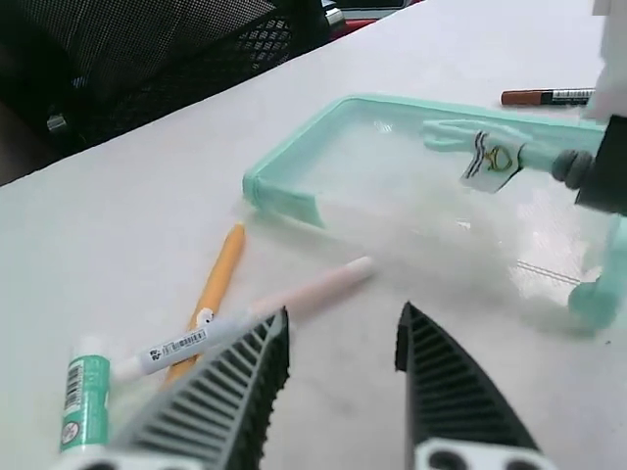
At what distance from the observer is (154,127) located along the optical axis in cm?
44.4

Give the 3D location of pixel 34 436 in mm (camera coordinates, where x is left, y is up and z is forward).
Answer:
(147, -105, 232)

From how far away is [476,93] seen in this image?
0.347 m

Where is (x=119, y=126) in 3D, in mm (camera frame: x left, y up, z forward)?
(343, 192, 779)

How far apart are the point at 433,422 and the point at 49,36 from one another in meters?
0.788

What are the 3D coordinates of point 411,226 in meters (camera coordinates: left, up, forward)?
(-0.059, 0.006, 0.267)

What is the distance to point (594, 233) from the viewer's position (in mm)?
233

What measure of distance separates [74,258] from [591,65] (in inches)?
16.45

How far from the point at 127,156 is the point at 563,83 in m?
0.374

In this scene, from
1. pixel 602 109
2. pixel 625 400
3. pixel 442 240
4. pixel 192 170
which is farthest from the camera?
pixel 192 170

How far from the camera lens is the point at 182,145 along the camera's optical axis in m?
0.406

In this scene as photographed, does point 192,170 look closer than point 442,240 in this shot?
No

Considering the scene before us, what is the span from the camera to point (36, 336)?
283 mm

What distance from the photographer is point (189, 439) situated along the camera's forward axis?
8.3 centimetres

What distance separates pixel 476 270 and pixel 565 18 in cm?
30.0

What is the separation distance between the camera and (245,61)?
0.753 meters

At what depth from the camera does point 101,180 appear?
0.399m

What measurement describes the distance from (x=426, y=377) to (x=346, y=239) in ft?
0.574

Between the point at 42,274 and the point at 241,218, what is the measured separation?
154 mm

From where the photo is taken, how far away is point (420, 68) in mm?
396

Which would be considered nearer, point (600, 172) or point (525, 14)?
point (600, 172)

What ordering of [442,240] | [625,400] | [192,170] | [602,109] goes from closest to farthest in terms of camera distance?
[602,109] < [625,400] < [442,240] < [192,170]

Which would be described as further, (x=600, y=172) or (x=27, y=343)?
(x=27, y=343)
